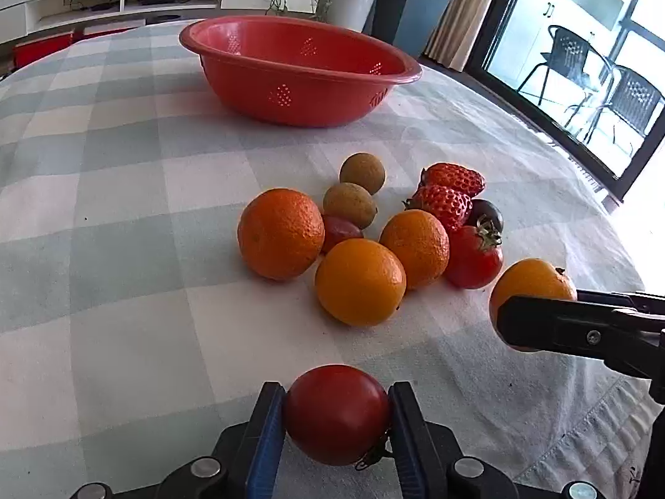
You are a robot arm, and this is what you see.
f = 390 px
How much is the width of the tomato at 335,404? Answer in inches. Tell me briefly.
Just about 1.2 inches.
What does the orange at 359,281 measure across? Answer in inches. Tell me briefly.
Probably around 1.4 inches.
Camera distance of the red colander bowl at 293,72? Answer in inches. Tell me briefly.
Looks like 7.9 inches.
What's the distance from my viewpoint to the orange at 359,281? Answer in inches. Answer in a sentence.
The depth is 5.9 inches.
